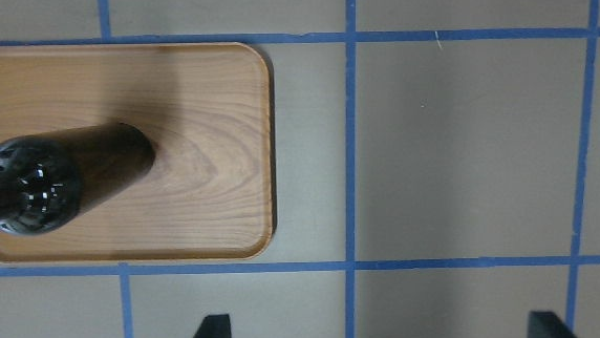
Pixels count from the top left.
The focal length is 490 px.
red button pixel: Not visible.
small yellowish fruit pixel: Not in this picture.
